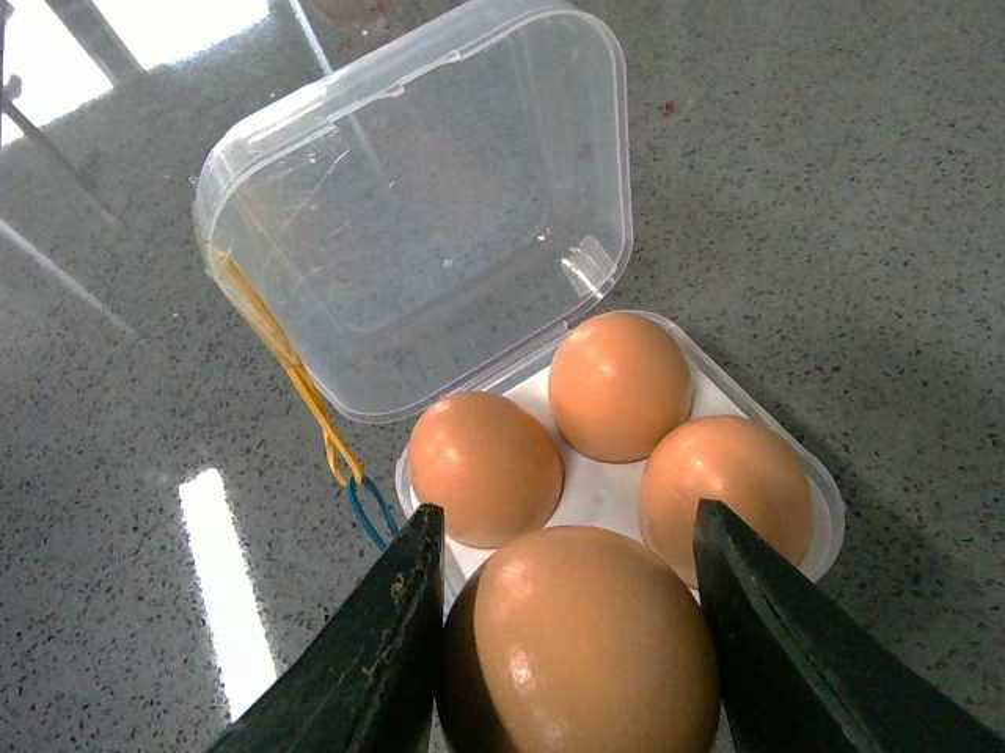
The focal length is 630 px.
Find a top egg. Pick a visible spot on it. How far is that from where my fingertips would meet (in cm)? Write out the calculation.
Where the fingertips would meet: pixel (553, 524), depth ~ 10.0 cm
Top egg: pixel (619, 380), depth ~ 16.6 cm
Forward = object depth - fingertip depth = 16.6 - 10.0 = 6.6 cm
Right of the fingertips ~ 2.3 cm
Down from the fingertips ~ -2.4 cm
Straight-line distance = sqrt(forward**2 + right**2 + down**2) = sqrt(6.6**2 + 2.3**2 + (-2.4)**2) = 7.4 cm
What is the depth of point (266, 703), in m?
0.062
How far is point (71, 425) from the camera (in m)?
0.292
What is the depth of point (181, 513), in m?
0.246
